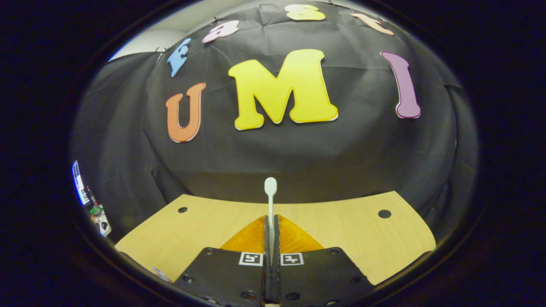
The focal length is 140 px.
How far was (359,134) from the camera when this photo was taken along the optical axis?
34.3 centimetres

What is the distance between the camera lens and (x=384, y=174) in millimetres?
372

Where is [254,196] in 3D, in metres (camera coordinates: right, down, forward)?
(-0.077, 0.178, 0.518)

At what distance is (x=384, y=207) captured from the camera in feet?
1.092

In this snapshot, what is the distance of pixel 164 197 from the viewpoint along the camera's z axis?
66.4 cm

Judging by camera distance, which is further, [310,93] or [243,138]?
[243,138]

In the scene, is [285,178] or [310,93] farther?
[285,178]

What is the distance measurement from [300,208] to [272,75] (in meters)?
0.526

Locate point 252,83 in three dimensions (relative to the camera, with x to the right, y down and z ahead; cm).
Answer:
(-7.0, -27.5, 38.4)

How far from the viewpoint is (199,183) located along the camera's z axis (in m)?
0.556

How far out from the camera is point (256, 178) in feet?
1.567

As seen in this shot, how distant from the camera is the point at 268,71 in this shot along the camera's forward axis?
36.0cm

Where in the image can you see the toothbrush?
(270,200)

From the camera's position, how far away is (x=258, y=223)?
0.121 metres

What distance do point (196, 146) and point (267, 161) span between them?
12.19 inches

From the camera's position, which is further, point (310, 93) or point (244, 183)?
point (244, 183)

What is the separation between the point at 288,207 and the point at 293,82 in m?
0.485

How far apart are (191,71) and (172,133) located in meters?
0.362
